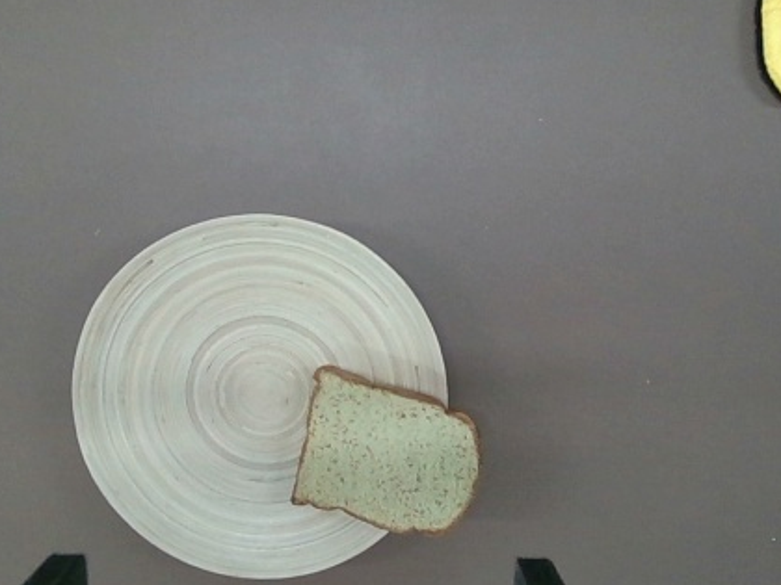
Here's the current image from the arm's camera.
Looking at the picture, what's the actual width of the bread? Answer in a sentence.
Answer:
For the bread, the width is 137 mm.
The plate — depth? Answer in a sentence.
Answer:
The distance between the camera and the plate comes out to 591 mm.
